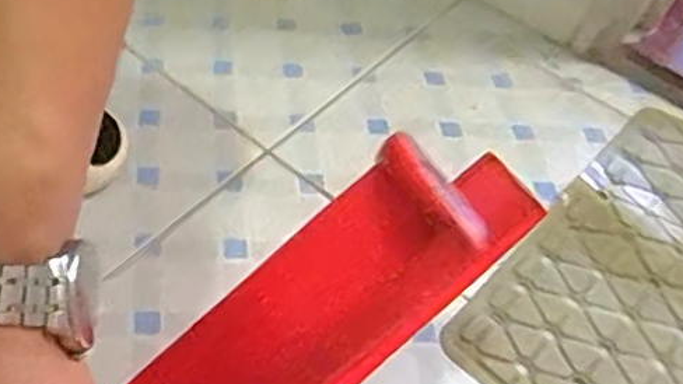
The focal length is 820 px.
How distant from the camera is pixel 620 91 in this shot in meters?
0.904

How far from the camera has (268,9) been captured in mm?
886

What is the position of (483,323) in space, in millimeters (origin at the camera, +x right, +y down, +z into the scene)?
(105, 98, 678)

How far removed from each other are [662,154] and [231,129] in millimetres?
402

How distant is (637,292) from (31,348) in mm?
558

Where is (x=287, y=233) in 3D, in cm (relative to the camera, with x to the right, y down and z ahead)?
(-4.7, 3.4, 70.3)

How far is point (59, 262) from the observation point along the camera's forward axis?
288mm

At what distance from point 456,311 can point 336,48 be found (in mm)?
320

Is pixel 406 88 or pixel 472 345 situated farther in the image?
pixel 406 88

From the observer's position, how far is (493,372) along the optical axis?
65.6cm

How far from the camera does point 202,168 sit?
73.1 cm

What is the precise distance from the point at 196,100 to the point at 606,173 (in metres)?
0.381

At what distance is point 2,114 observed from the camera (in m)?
0.264

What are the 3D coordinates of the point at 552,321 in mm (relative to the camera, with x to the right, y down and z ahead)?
(157, 97, 688)

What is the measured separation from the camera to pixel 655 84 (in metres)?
0.900

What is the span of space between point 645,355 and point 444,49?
1.217 ft

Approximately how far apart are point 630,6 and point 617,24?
2.2 centimetres

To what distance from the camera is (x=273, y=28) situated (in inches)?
34.53

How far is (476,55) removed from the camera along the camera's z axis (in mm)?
904
